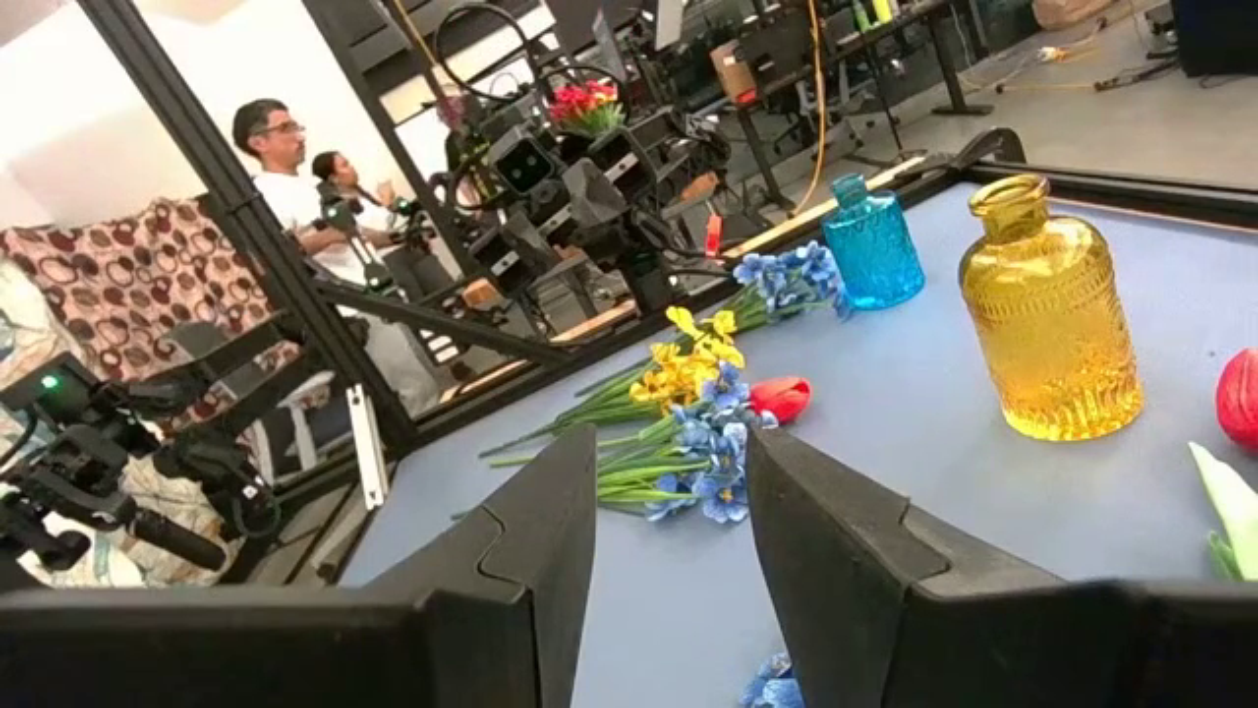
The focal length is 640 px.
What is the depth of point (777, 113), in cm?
417.1
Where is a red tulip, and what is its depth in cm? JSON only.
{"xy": [783, 394], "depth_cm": 44.0}
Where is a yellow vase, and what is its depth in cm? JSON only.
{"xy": [1036, 266], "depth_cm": 28.9}
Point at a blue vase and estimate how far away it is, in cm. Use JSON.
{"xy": [867, 229], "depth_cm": 51.6}
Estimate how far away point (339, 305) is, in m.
0.740
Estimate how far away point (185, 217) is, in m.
3.543
